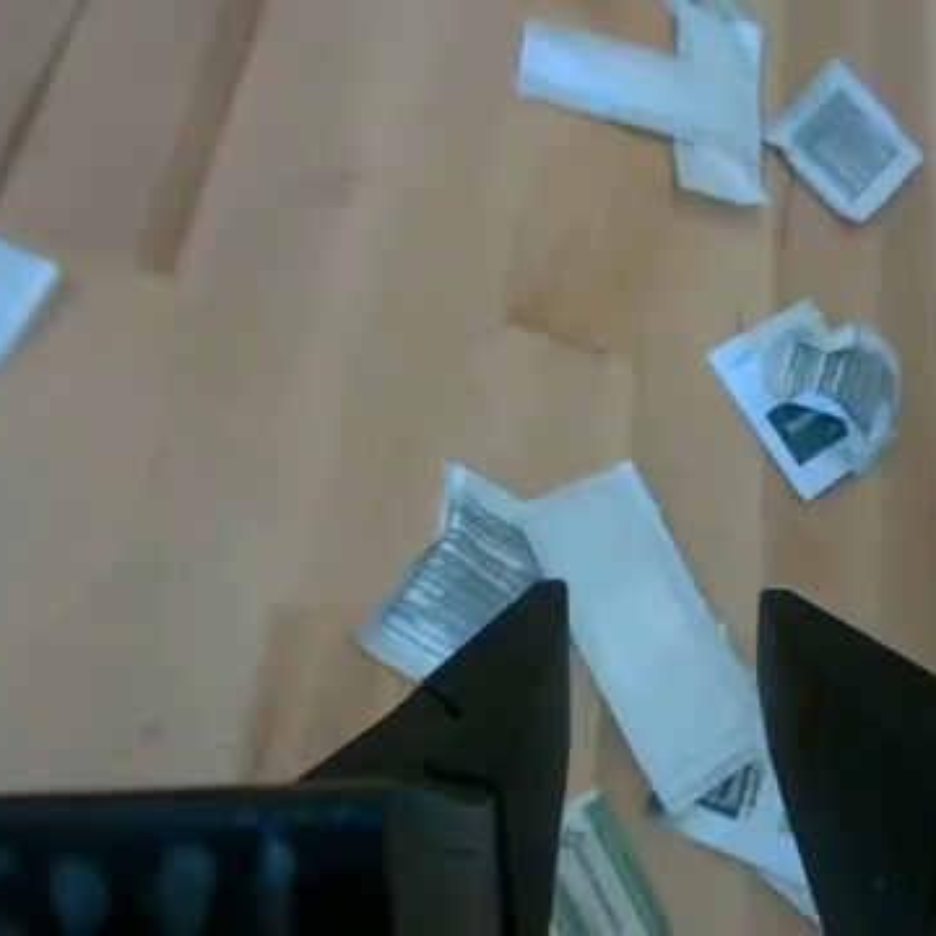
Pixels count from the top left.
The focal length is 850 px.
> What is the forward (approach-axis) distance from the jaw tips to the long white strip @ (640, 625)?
4.3 in.
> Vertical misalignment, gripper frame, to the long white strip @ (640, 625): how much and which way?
Down by 2.5 in.
